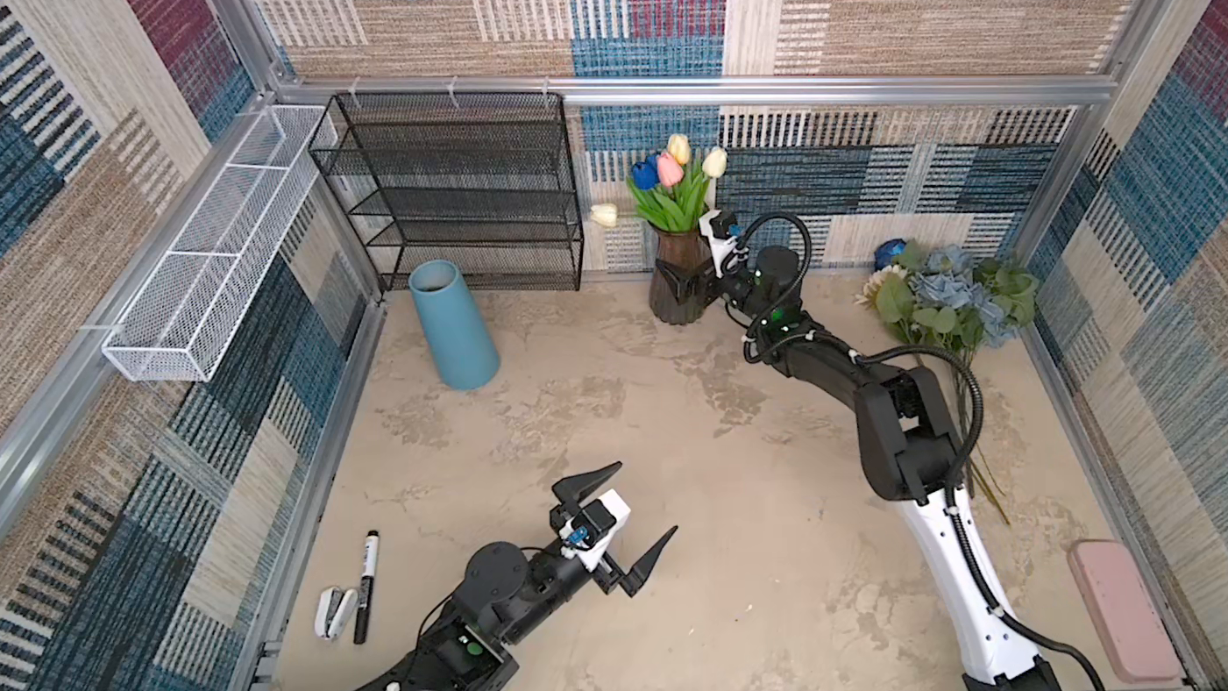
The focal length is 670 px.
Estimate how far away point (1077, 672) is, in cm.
75.2
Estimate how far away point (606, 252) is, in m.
1.235
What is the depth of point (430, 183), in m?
1.110
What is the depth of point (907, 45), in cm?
95.4
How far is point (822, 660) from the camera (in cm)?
81.6
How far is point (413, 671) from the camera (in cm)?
58.5
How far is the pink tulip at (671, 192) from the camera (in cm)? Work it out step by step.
Physical span: about 11.7 cm
Endpoints: (671, 154), (671, 230)
Span in pixels = 230 - 154 = 76 px
Distance = focal length * physical span / span in pixels = 670 * 11.7 / 76 = 103.1 cm
